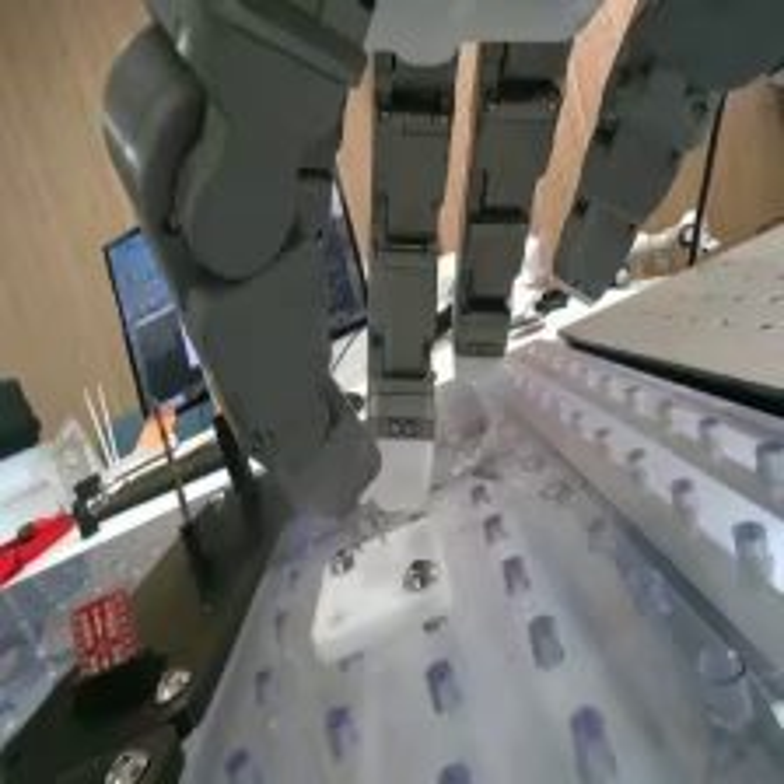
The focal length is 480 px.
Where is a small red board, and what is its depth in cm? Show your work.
Location: (103, 635)
Endpoints: (76, 638), (131, 627)
Apparent span = √((131 - 76)² + (638 - 627)²) = 56 px
Actual span ≈ 1.8 cm
Depth = focal length × actual span / apparent span = 480 × 1.8 / 56 = 15.4 cm
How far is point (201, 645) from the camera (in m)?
0.149
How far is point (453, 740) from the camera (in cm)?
9.3
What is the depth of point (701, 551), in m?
0.109
